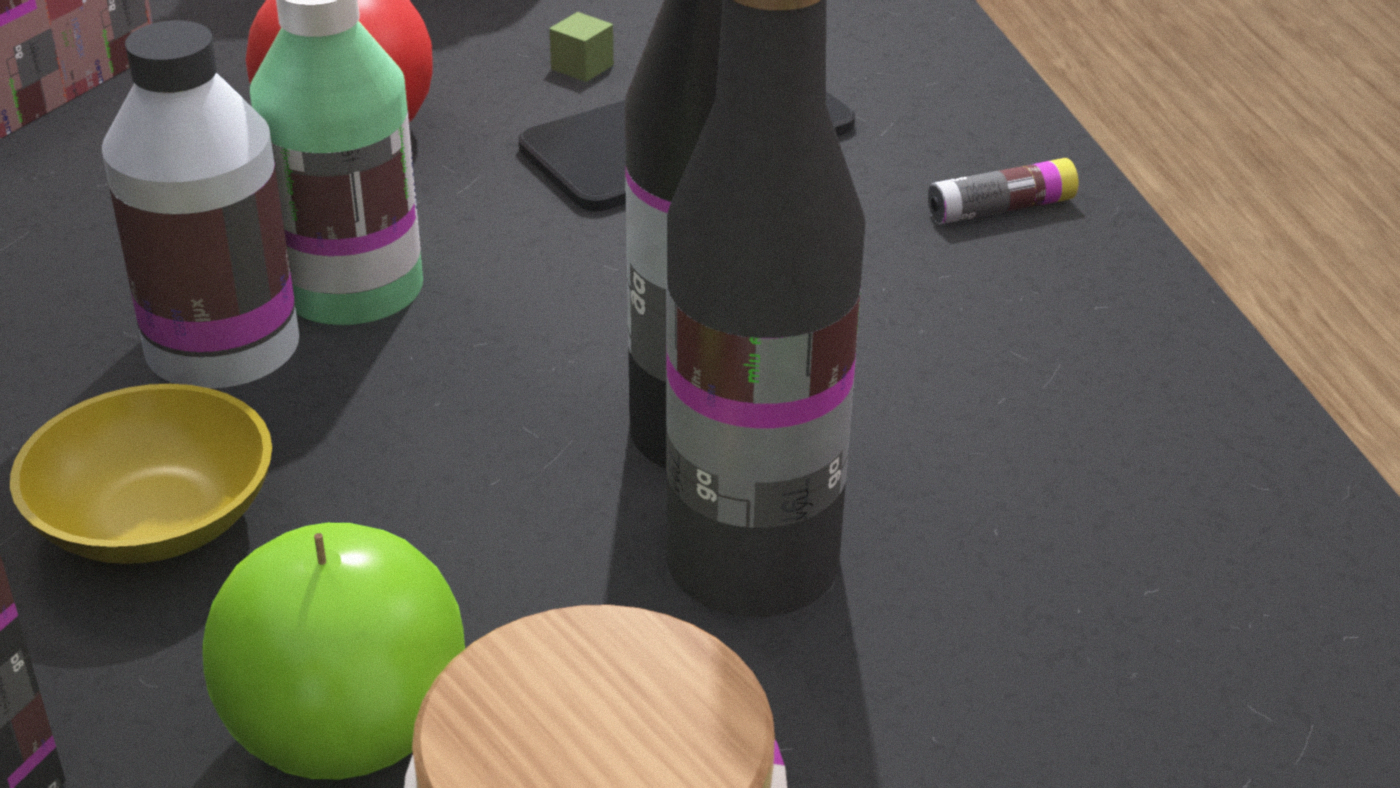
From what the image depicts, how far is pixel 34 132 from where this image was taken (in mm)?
881

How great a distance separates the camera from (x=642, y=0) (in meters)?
0.997

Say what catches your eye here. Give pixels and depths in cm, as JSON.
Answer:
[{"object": "bottle", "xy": [340, 164], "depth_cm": 71.8}, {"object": "battery", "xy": [1002, 191], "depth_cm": 82.2}]

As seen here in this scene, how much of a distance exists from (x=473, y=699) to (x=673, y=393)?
184 mm

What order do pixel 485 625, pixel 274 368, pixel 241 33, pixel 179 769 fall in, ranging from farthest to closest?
pixel 241 33
pixel 274 368
pixel 485 625
pixel 179 769

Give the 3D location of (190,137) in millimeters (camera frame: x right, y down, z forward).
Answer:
(-181, -91, 672)

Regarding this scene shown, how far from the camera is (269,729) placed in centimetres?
53.7

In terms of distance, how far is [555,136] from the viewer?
86.7 cm

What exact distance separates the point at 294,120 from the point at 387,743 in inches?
10.47

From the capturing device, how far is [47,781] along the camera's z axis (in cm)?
56.4

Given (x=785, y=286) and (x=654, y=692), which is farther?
(x=785, y=286)

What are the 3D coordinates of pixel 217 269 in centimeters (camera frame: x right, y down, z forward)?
(-17.8, -4.6, 69.7)

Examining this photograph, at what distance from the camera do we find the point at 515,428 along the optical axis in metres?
0.711

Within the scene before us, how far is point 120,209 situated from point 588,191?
0.215 m

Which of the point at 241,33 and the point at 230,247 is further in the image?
the point at 241,33

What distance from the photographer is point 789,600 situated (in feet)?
2.069

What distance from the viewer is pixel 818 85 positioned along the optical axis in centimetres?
53.5

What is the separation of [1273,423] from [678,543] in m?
0.244
